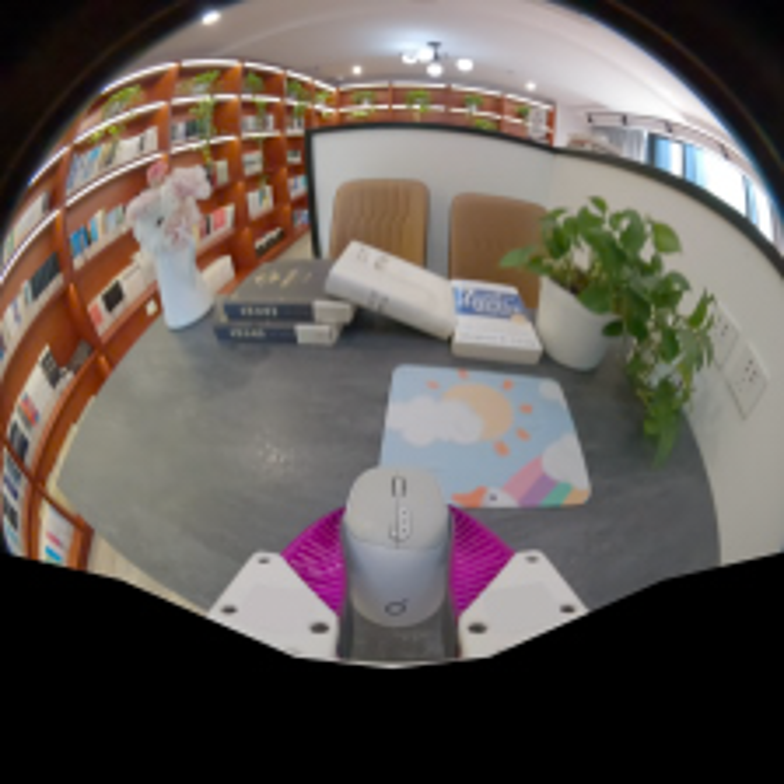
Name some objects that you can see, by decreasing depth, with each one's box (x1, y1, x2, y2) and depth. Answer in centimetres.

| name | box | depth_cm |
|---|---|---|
| brown chair | [329, 178, 427, 266] | 116.3 |
| brown chair | [448, 192, 546, 308] | 90.1 |
| white flower vase | [154, 242, 214, 329] | 50.3 |
| book | [224, 259, 357, 326] | 48.4 |
| book | [452, 280, 542, 364] | 48.1 |
| book | [214, 298, 343, 346] | 47.2 |
| book | [326, 242, 455, 340] | 45.3 |
| white flower vase | [536, 276, 616, 371] | 40.1 |
| colorful mouse pad | [382, 368, 592, 508] | 35.1 |

